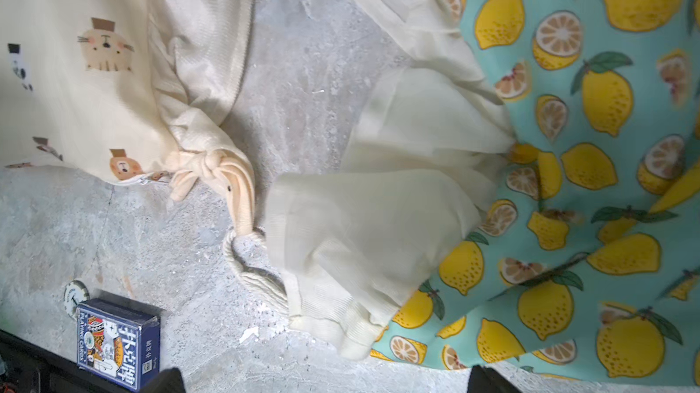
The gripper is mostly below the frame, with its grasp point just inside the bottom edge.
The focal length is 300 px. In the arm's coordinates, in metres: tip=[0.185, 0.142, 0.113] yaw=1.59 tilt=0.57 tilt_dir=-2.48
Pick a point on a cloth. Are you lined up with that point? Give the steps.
Cloth: at (586, 287)
Spot straight below the gripper: (376, 297)
Error right in the picture: about 0.093 m
Error up in the picture: about 0.025 m
Picture right, in the arm's axes = (cos(yaw), sin(yaw)) = (cos(1.59), sin(1.59)) = (-0.019, 1.000)
Picture up, in the arm's axes = (-sin(yaw), cos(yaw)) = (-1.000, -0.019)
Move = error right * picture right + error up * picture up = 0.093 * (-0.019, 1.000) + 0.025 * (-1.000, -0.019) = (-0.027, 0.093) m
Goal = tip + move = (0.185, 0.142) + (-0.027, 0.093) = (0.158, 0.235) m
Length of the move = sqrt((-0.027)^2 + 0.093^2) = 0.097 m
Lined up (within 0.02 m)? 0.097 >= 0.02, so no
